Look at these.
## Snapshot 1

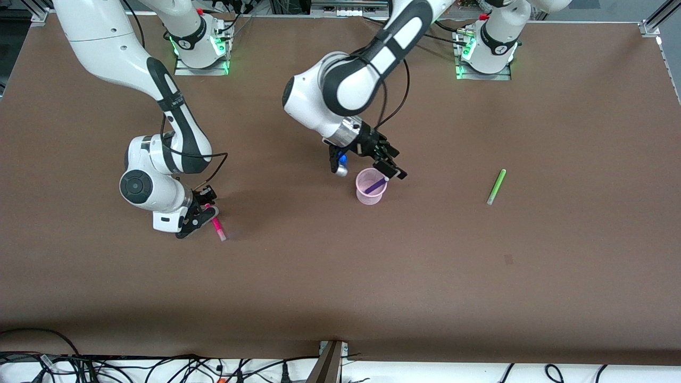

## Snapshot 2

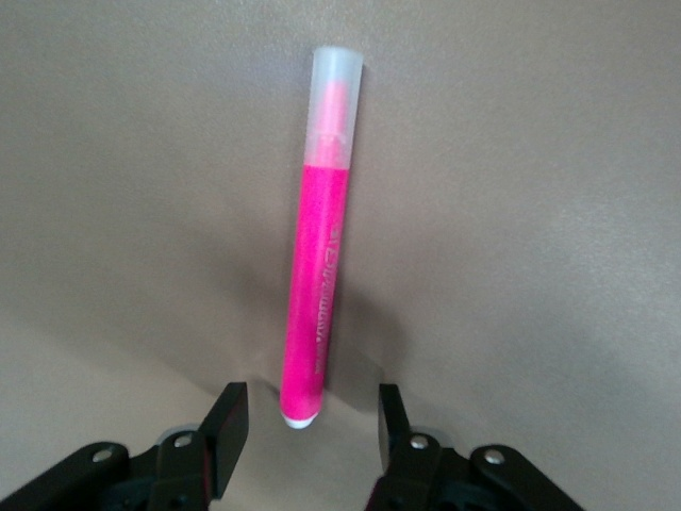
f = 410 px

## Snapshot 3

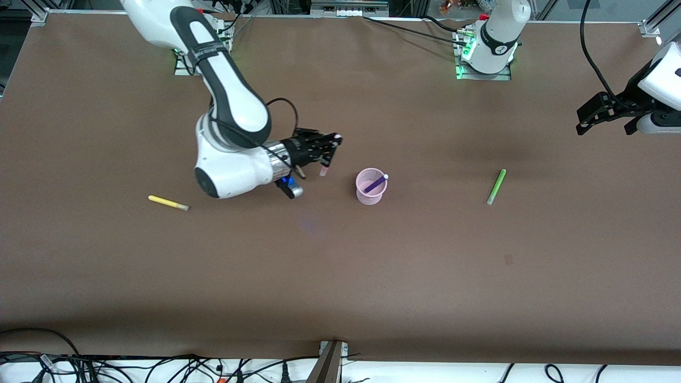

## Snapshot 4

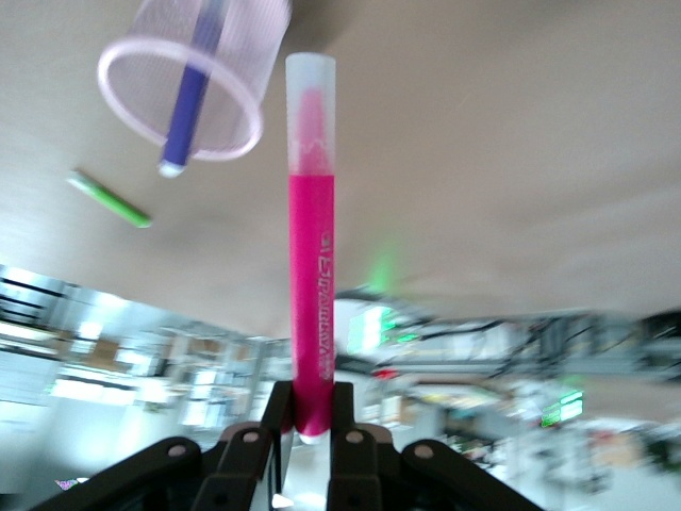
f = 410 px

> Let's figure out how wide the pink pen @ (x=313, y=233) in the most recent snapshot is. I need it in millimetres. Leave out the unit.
14
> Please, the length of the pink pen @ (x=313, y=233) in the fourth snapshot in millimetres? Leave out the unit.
125
